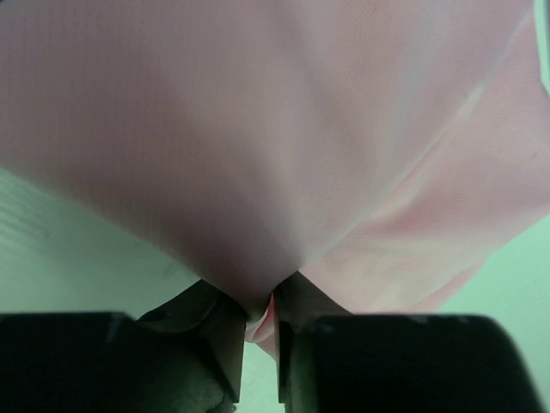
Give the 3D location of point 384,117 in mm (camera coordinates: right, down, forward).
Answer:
(48, -40, 147)

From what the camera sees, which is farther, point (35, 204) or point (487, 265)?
point (487, 265)

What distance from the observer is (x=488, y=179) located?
0.186m

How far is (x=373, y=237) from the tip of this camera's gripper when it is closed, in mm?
55

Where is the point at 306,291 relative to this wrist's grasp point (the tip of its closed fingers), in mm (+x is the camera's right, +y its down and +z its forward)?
(14, 5, -59)

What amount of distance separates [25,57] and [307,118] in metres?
0.088

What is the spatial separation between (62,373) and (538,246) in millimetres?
372

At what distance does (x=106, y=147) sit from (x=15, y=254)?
2.31 inches

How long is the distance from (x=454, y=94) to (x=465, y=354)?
0.165 metres

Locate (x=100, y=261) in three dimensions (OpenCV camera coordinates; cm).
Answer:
(-7.1, 2.1, 13.8)

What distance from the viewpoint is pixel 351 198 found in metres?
0.145

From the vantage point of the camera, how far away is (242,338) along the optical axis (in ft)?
0.394

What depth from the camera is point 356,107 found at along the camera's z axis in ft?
0.454

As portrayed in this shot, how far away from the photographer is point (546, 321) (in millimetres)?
380

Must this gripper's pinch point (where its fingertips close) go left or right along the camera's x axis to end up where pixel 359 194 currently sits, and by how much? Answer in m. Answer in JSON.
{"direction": "right", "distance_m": 0.043}

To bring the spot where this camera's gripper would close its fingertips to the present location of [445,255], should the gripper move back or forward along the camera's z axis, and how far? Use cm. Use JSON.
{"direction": "forward", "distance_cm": 4.1}

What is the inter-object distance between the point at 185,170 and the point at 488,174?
166 millimetres

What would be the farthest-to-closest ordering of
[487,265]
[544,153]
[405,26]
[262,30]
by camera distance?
1. [487,265]
2. [544,153]
3. [405,26]
4. [262,30]

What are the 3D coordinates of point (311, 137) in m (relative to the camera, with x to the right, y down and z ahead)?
(0.015, -0.028, 0.129)

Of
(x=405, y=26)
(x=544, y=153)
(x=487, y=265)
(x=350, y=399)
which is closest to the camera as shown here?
(x=350, y=399)

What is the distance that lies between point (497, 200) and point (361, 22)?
5.29 inches

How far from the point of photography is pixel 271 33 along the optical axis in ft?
0.370

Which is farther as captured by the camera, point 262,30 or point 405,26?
point 405,26

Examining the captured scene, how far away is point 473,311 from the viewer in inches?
11.33

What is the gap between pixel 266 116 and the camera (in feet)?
0.385

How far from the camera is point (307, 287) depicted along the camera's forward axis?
0.305 feet

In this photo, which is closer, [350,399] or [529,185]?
[350,399]
